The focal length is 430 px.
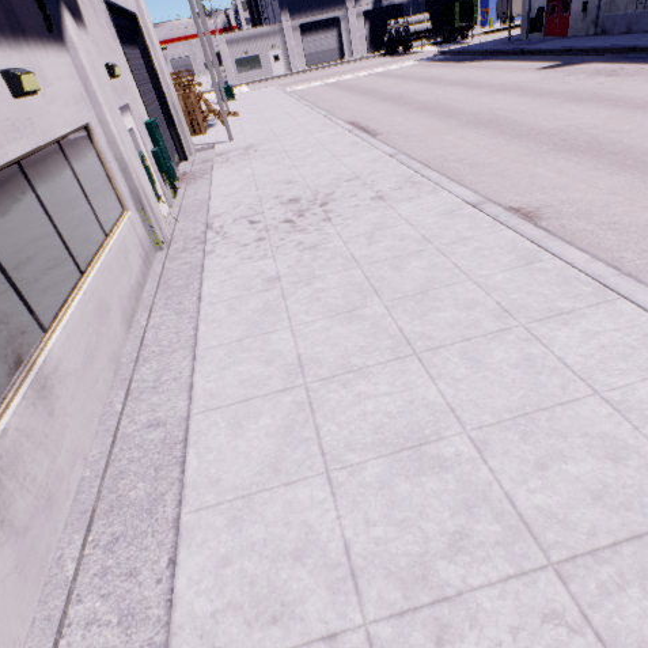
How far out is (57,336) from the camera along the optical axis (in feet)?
15.3

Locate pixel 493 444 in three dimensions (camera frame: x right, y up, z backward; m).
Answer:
(1.42, -1.01, -3.48)

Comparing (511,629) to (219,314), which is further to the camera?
(219,314)

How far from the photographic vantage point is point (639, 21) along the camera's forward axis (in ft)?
87.2

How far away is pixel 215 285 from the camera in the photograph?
23.8 ft

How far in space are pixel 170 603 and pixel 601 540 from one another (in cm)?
303

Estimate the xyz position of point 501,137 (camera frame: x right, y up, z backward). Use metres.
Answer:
(5.19, 5.33, -12.96)

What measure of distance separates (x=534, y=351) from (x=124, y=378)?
487cm

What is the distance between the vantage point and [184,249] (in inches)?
375

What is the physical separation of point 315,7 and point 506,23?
82.3 ft

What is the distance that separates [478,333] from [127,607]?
4138 mm

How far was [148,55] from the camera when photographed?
1625 cm

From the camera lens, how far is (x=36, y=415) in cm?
389

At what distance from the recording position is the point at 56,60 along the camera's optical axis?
710 cm

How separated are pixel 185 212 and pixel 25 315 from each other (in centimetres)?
805

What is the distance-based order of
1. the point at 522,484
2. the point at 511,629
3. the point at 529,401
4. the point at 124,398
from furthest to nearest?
the point at 124,398 > the point at 529,401 > the point at 522,484 > the point at 511,629

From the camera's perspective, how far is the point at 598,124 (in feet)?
40.3

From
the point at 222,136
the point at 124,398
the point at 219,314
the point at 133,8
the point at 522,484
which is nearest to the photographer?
the point at 522,484

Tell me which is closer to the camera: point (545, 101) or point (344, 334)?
point (344, 334)

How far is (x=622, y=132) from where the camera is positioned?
11.2 metres

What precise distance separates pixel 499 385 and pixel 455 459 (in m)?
1.02

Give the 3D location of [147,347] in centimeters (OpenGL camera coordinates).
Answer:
(-249, -36, -629)

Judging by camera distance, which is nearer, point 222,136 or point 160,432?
point 160,432
